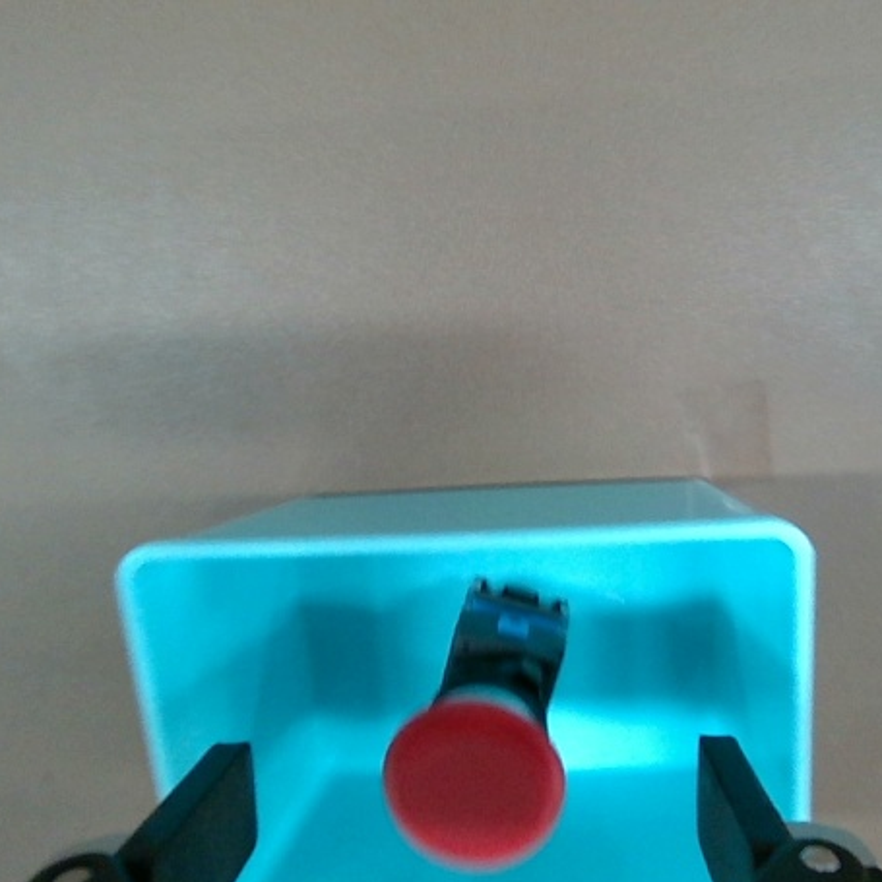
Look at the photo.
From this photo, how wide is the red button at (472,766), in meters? That'd be about 0.038 meters.
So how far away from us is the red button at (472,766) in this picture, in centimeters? It's roughly 15.5 centimeters from the lens.
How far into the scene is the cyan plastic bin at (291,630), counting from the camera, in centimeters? Depth: 22.8 centimeters.
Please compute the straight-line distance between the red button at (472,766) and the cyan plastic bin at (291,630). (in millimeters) That's roughly 95 millimeters.
